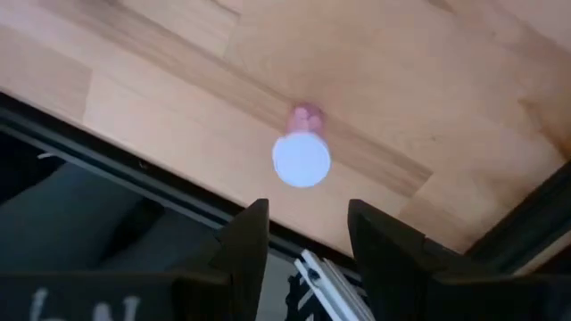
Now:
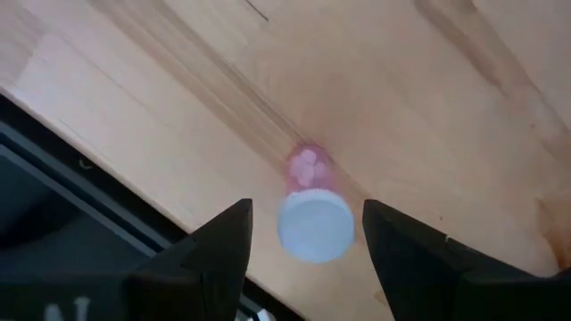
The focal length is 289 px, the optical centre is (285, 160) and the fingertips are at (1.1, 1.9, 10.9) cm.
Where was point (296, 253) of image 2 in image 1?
[293, 182]
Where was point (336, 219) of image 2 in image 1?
[314, 150]
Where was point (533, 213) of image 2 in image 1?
[520, 113]
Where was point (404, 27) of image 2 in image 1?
out of view
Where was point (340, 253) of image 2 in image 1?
[323, 177]
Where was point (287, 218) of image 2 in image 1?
[278, 157]
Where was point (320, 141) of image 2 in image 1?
[310, 100]
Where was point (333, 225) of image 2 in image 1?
[312, 155]
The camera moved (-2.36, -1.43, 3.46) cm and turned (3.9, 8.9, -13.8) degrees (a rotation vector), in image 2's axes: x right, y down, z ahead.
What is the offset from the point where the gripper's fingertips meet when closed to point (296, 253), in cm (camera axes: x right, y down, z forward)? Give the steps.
Same point in image 1: (293, 182)
Lens distortion: small
With the camera's turn undone = (293, 182) rotated by (-3.9, -8.9, 13.8) degrees = (240, 198)
Parallax in x = 240 - 296 = -56 px
Pixels from centre = 240 - 285 = -45 px
Depth = (focal length × move right - pixels from centre × move ahead) / parallax = (289 × (-2.36) - (-45) × 3.46) / (-56) = (-682.04 - (-155.7)) / (-56) = -526.34 / (-56) = 9.4 cm
Right of the camera = (x - centre x) × depth / focal length = (296 - 285) × 9.4 / 289 = 0.4 cm
Down from the camera = (y - centre y) × depth / focal length = (253 - 160) × 9.4 / 289 = 3.0 cm
From the fingertips = (right, down, depth) - fingertips = (0.4, 3.0, 9.4) - (1.1, 1.9, 10.9) = (-0.7, 1.1, -1.5) cm
Between the fingers? yes
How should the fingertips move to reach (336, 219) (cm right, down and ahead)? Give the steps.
Same point in image 1: (314, 150)
Lens distortion: small
With the camera's turn undone = (314, 150) rotated by (-3.9, -8.9, 13.8) degrees = (269, 171)
Parallax in x = 269 - 336 = -67 px
Pixels from centre = 269 - 285 = -16 px
Depth = (focal length × move right - pixels from centre × move ahead) / parallax = (289 × (-2.36) - (-16) × 3.46) / (-67) = (-682.04 - (-55.36)) / (-67) = -626.68 / (-67) = 9.4 cm
Right of the camera = (x - centre x) × depth / focal length = (336 - 285) × 9.4 / 289 = 1.7 cm
Down from the camera = (y - centre y) × depth / focal length = (219 - 160) × 9.4 / 289 = 1.9 cm
From the fingertips = (right, down, depth) - fingertips = (1.7, 1.9, 9.4) - (1.1, 1.9, 10.9) = (0.6, 0.0, -1.5) cm
Between the fingers? yes
